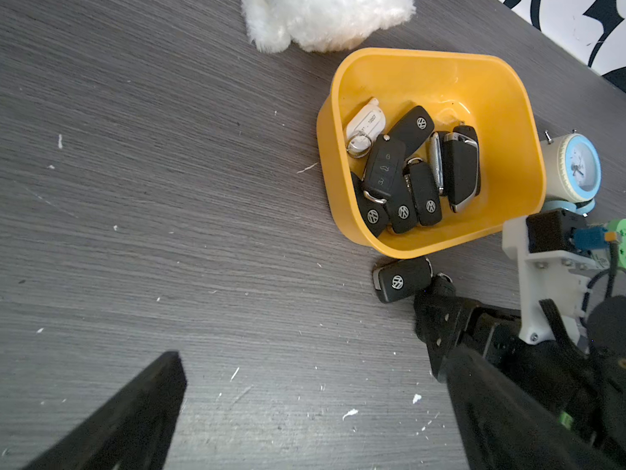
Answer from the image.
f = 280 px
Question: Would turning the camera left swing it toward or away from the black flip key at [414, 127]?
Answer: away from

Question: Starting a slow upward pan at the bottom of the picture, which would a viewer see before the other: the white plush rabbit at [321, 6] or the black car key at [403, 277]?
Answer: the black car key

Question: Which of the black car key at [403, 277] or the white plush rabbit at [321, 6] survives longer if the picture is cropped downward from its top?
Answer: the black car key

